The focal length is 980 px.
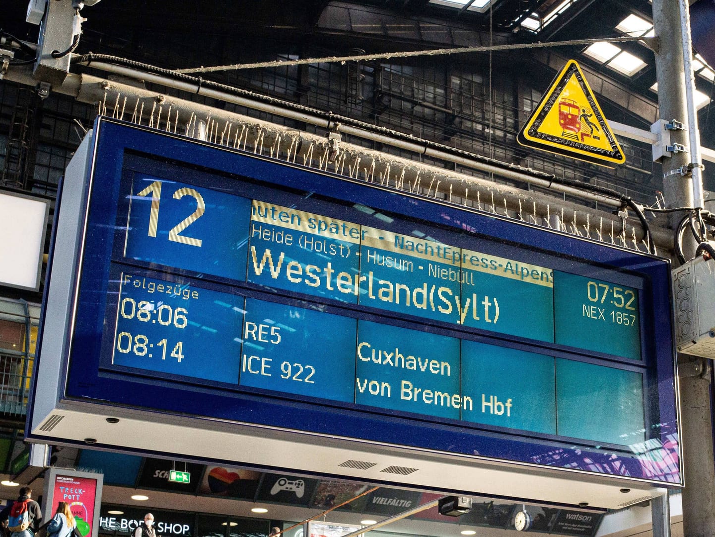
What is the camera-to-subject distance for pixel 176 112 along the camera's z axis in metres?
6.04

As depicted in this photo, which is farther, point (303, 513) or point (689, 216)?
point (303, 513)

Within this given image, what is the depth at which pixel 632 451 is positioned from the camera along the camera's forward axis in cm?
616

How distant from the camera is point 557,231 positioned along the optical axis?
6.55 metres

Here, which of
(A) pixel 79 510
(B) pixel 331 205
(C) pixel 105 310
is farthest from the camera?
(A) pixel 79 510

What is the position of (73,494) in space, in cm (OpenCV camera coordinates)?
(-363, 289, 1262)

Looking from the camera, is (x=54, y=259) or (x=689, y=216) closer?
(x=54, y=259)

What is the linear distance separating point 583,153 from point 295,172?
8.35ft

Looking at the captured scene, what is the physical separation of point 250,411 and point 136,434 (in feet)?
1.97

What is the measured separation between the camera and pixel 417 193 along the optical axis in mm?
6527

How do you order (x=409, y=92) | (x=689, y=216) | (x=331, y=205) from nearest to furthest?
1. (x=331, y=205)
2. (x=689, y=216)
3. (x=409, y=92)

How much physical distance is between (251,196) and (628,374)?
275 centimetres

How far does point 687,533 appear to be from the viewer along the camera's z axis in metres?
6.62

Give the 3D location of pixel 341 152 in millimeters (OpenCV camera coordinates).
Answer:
(-108, -772, 6559)

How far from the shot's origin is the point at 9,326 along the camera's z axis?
50.3 ft

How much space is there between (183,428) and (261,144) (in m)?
2.18

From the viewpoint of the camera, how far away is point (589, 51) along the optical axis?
75.8ft

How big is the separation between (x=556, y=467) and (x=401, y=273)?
4.83ft

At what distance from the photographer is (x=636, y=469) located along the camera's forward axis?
6.11 meters

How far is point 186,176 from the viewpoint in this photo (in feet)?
17.8

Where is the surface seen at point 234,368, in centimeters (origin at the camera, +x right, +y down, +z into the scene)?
(-64, 52, 509)

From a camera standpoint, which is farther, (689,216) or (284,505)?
(284,505)

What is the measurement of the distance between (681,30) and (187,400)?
16.6 feet
